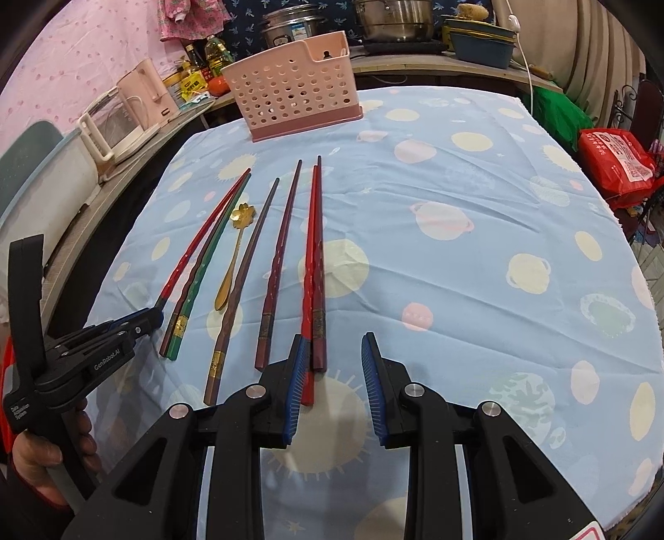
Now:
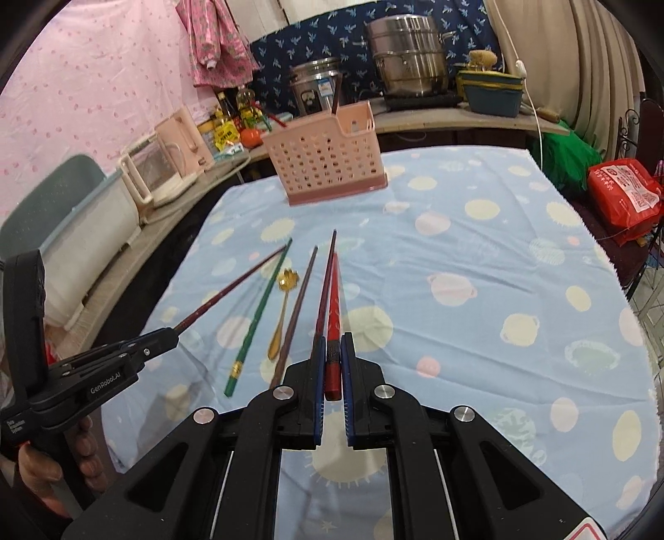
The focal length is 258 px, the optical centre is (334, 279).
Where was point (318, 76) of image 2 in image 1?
[293, 21]
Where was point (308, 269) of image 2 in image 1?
[267, 202]
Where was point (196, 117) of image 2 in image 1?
[163, 71]
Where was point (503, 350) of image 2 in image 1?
[511, 297]
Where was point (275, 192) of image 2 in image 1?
[239, 132]
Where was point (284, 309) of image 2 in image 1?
[237, 249]
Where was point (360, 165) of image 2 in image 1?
[331, 94]
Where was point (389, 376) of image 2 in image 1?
[365, 328]
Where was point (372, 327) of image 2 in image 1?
[342, 266]
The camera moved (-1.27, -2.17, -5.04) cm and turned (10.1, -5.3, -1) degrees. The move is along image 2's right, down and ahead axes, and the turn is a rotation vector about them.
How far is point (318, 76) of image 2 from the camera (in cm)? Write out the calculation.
In image 1: (293, 21)
Lens distortion: too large to triangulate
Depth: about 75.7 cm
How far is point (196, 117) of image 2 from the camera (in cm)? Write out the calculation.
In image 1: (163, 71)
Lens distortion: too large to triangulate
Depth: about 93.6 cm
